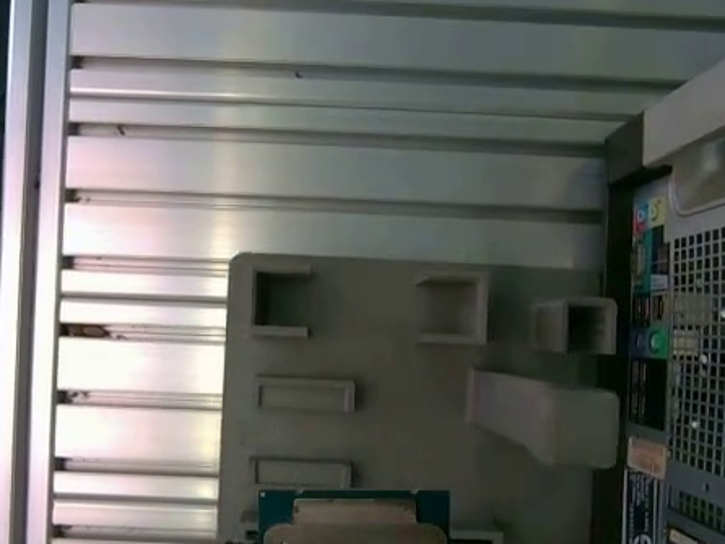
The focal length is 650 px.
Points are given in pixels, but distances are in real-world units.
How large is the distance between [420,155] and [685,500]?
231 millimetres

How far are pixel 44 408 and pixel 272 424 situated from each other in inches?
5.29

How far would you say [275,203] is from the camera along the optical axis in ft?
1.252

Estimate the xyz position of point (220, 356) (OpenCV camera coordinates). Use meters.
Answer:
(-0.083, 0.049, 0.369)

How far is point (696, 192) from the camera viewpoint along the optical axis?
1.047ft

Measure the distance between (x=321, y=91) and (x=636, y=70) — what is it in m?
0.189

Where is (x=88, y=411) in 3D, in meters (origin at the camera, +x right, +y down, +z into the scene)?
(-0.161, 0.082, 0.361)

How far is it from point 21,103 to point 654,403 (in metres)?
0.393

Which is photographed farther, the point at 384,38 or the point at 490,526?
the point at 384,38

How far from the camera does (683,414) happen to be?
0.316 metres

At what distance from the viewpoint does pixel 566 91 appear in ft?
1.313

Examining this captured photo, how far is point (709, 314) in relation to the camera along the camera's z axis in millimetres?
305

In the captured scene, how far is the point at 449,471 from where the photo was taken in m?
0.369

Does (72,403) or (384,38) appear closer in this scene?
(72,403)

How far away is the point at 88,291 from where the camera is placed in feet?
1.209

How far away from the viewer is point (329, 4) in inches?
15.59

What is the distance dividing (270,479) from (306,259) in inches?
5.01

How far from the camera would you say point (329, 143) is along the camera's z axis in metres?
0.387

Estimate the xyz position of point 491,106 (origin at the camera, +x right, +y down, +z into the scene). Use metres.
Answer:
(0.076, -0.098, 0.396)

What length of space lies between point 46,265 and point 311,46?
20.3 cm

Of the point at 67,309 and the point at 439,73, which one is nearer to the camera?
the point at 67,309
